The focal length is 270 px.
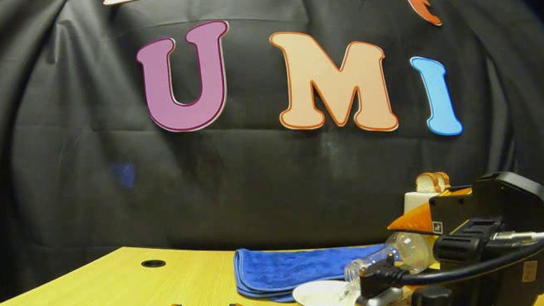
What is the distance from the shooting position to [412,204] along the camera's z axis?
603mm

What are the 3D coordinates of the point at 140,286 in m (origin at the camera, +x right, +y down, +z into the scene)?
(-0.203, 0.243, 0.334)

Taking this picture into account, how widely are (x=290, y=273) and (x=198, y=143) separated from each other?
41.1 centimetres

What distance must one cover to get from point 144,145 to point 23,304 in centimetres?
51.1

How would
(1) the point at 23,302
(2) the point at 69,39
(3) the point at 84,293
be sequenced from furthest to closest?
(2) the point at 69,39, (3) the point at 84,293, (1) the point at 23,302

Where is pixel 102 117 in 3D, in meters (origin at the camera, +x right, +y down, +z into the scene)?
(-0.453, -0.131, 0.612)

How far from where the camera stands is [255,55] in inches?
26.47

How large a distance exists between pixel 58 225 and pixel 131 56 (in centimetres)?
58.0

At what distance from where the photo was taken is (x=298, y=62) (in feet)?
2.226

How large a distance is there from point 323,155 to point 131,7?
795 millimetres

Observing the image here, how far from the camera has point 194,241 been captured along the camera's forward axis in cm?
61.2

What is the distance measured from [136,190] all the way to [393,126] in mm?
725

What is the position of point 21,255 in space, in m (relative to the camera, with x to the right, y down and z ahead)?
(-0.643, 0.285, 0.402)

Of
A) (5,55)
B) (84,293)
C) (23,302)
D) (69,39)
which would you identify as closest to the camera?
(23,302)

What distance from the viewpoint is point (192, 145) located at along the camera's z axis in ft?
2.074

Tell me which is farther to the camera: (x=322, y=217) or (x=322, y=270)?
(x=322, y=217)

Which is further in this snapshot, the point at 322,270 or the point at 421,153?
the point at 421,153

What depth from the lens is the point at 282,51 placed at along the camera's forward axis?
68.2 cm

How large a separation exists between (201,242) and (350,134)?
499 millimetres

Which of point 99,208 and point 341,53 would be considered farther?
point 341,53

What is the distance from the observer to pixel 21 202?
419mm

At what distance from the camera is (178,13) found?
2.221 feet

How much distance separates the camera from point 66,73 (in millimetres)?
550
